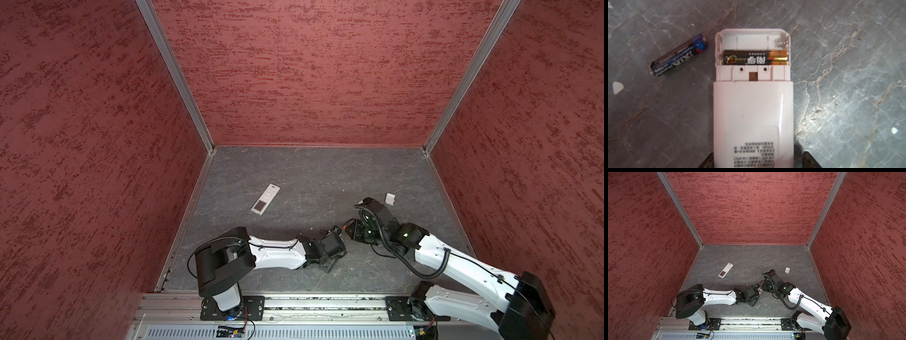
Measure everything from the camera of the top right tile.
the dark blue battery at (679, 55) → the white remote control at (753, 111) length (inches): 2.5
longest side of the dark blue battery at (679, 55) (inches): 1.7
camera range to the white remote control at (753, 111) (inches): 3.2
